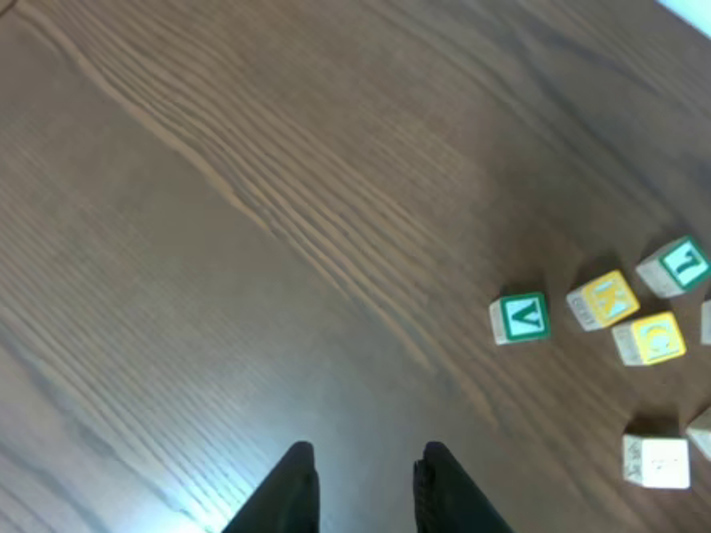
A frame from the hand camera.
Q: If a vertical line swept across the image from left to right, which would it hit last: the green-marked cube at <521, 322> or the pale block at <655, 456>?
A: the pale block
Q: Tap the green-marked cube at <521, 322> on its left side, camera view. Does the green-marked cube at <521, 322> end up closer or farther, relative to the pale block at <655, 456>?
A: closer
